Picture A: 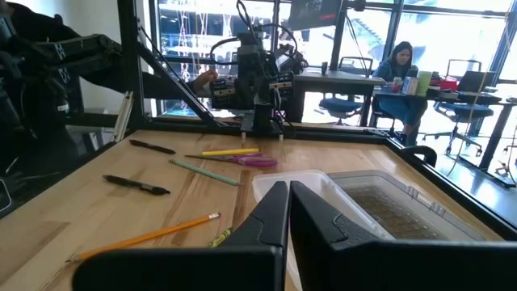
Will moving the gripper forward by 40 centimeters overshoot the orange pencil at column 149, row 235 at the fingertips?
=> Yes
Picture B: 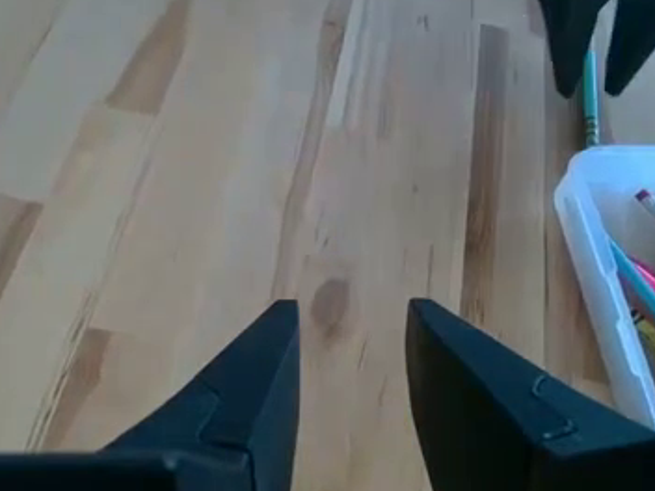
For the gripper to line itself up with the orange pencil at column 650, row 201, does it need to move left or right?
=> Right
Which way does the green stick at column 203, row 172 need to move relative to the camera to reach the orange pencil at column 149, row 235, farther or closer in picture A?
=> Closer
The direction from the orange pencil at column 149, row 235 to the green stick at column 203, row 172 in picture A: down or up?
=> Up
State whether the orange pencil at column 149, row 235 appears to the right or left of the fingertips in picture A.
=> Left
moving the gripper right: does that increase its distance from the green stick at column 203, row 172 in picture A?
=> Yes
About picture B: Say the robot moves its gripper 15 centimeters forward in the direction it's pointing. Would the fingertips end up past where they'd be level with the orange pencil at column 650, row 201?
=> No
